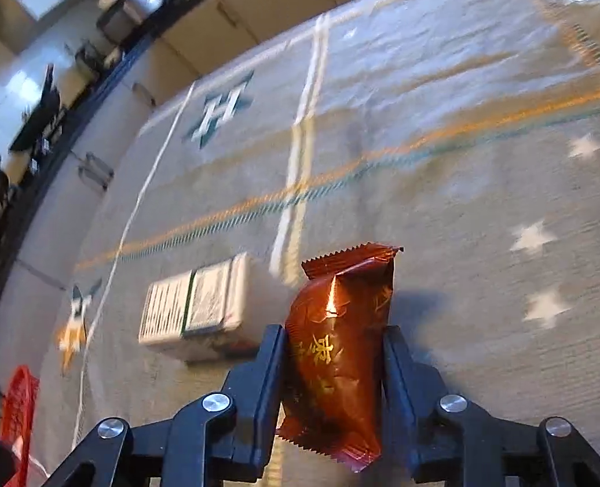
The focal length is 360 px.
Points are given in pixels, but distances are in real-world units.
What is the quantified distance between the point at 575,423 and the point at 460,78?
0.195 m

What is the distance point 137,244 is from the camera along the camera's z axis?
30.9 cm

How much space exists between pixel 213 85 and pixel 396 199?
0.349 metres

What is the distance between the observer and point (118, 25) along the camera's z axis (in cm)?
124.5

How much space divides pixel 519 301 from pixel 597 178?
0.069 meters

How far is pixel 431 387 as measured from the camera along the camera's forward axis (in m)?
0.081

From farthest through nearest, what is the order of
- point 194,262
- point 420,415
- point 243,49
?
point 243,49 > point 194,262 > point 420,415

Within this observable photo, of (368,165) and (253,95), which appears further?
(253,95)

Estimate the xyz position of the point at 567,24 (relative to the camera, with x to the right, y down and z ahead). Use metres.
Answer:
(0.180, -0.153, 0.156)

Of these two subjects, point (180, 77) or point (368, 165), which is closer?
point (368, 165)

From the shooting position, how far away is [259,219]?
0.223m

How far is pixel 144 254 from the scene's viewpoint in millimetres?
291

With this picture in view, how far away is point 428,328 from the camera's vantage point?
0.429 feet

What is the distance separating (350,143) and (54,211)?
3.357ft

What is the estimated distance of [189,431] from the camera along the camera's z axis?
0.069 metres

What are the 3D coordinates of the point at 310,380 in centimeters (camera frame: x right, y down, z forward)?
(0.3, 4.3, 10.5)

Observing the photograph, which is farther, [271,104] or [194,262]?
[271,104]

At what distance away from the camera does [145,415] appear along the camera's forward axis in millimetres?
195

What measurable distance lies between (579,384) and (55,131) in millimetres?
1545

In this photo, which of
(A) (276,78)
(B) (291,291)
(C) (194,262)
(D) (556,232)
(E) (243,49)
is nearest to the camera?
(D) (556,232)

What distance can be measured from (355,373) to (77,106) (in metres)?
1.666

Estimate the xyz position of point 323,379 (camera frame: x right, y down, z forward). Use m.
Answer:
(0.007, 0.041, 0.102)

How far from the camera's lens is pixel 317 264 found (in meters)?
0.131
